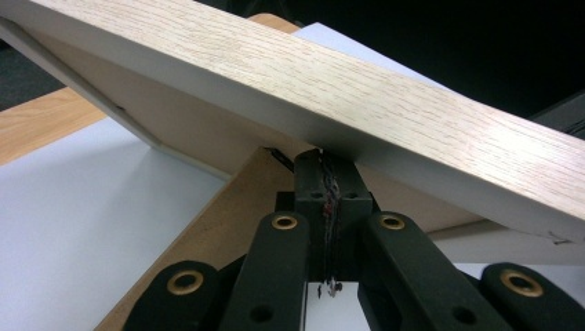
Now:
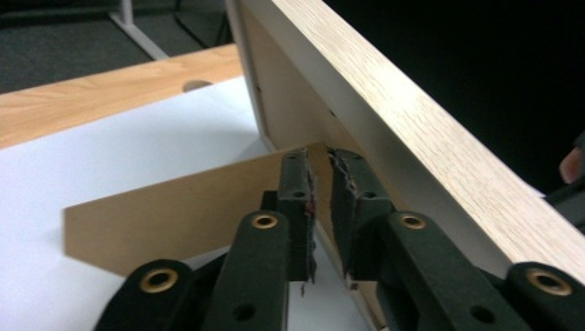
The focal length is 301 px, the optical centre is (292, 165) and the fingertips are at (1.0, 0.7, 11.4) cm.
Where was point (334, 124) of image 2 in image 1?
[263, 129]
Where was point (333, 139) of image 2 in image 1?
[270, 141]
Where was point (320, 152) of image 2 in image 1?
[264, 155]
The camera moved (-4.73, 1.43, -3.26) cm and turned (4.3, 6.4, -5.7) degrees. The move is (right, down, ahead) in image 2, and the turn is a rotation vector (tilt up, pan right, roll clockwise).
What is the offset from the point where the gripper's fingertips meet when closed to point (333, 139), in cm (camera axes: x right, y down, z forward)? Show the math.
Same point in image 1: (270, 141)
Lens distortion: small
With the camera's turn undone = (270, 141) rotated by (-4.3, -6.4, 5.7) degrees = (237, 160)
Shift in x = 237 − 333 = -96 px
Pixels from centre = 237 − 292 = -55 px
Depth = (focal length × move right − pixels from centre × move ahead) ÷ shift = (301 × (-4.73) − (-55) × (-3.26)) ÷ (-96) = (-1423.73 − 179.3) ÷ (-96) = -1603.03 ÷ (-96) = 16.7 cm
Right of the camera = (x − centre x) × depth ÷ focal length = (333 − 292) × 16.7 ÷ 301 = 2.3 cm
Down from the camera = (y − centre y) × depth ÷ focal length = (139 − 165) × 16.7 ÷ 301 = -1.4 cm
Offset = (right, down, depth) − fingertips = (2.3, -1.4, 16.7) − (1.0, 0.7, 11.4) = (1.3, -2.1, 5.3) cm
If I closed now, would that point be between the fingertips? no
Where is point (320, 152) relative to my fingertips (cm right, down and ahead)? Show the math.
Same point in image 1: (264, 155)
Lens distortion: small
With the camera's turn undone = (264, 155) rotated by (-4.3, -6.4, 5.7) degrees = (230, 173)
Shift in x = 230 − 320 = -90 px
Pixels from centre = 230 − 292 = -62 px
Depth = (focal length × move right − pixels from centre × move ahead) ÷ shift = (301 × (-4.73) − (-62) × (-3.26)) ÷ (-90) = (-1423.73 − 202.12) ÷ (-90) = -1625.85 ÷ (-90) = 18.1 cm
Right of the camera = (x − centre x) × depth ÷ focal length = (320 − 292) × 18.1 ÷ 301 = 1.7 cm
Down from the camera = (y − centre y) × depth ÷ focal length = (152 − 165) × 18.1 ÷ 301 = -0.8 cm
Offset = (right, down, depth) − fingertips = (1.7, -0.8, 18.1) − (1.0, 0.7, 11.4) = (0.7, -1.5, 6.7) cm
If I closed now, would that point be between the fingertips? no
